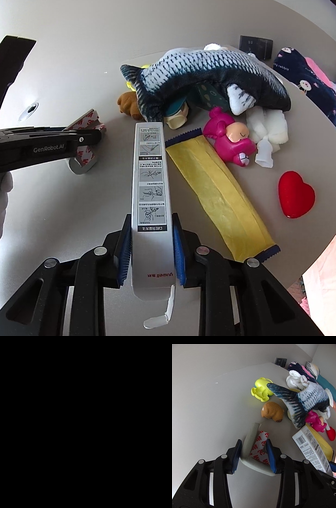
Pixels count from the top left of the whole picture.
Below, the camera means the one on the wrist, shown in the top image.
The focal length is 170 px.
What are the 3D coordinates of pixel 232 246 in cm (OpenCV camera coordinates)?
(5.2, 6.1, 11.5)

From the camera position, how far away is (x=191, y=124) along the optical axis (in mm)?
198

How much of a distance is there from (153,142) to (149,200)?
5.3 centimetres

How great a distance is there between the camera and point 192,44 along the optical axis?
356 mm

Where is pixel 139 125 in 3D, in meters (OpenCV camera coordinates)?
(-0.026, -0.040, 0.152)

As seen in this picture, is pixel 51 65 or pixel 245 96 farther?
pixel 51 65

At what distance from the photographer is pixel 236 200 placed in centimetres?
13.0

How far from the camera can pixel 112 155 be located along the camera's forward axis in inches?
7.17

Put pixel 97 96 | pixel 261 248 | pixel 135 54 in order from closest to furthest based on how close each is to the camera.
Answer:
pixel 261 248 < pixel 97 96 < pixel 135 54

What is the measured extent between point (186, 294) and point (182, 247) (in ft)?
0.22

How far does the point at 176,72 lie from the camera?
0.13m

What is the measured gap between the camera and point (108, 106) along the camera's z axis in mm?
234

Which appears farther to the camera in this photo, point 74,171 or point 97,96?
point 97,96

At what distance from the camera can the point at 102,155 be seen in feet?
0.60

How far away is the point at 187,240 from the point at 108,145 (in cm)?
14.9

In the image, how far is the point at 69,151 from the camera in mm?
112

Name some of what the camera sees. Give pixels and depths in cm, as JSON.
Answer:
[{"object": "yellow wrapper", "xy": [218, 196], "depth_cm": 13.5}, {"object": "white box", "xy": [149, 185], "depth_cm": 11.6}]

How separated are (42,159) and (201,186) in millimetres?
129
